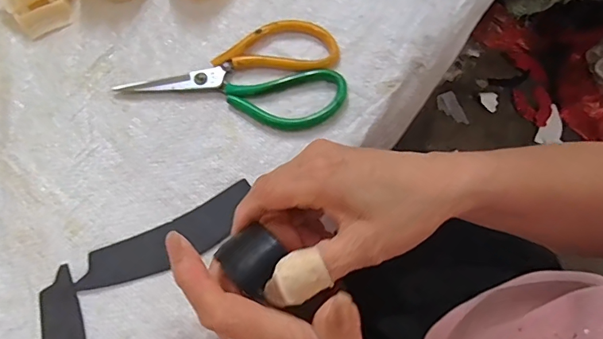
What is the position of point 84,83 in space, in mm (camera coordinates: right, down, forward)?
(-191, -76, 390)

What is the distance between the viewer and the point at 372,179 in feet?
0.772

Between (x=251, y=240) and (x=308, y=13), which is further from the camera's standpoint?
(x=308, y=13)

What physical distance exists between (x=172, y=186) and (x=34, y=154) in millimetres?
119

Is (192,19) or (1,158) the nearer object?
(1,158)

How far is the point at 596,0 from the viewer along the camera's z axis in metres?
1.046

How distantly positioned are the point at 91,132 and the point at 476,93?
1028 millimetres

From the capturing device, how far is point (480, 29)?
1.177 meters

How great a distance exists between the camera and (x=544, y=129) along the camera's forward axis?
1.143 metres

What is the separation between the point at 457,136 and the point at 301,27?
33.02 inches

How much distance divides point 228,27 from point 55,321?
0.906ft

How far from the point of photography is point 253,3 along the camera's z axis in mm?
415

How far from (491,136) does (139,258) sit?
3.296ft

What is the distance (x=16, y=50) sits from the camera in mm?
403

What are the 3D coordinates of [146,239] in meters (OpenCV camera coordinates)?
(-0.120, 0.053, 0.349)

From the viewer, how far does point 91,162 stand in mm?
367

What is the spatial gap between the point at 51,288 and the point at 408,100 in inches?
12.92

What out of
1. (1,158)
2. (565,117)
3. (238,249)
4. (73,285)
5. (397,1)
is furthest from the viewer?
(565,117)

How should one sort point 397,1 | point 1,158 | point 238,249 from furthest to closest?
point 397,1 > point 1,158 > point 238,249

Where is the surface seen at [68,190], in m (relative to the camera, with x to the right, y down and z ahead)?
(-0.186, 0.016, 0.357)

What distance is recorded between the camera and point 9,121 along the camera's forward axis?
379 millimetres

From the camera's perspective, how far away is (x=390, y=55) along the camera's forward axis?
397mm
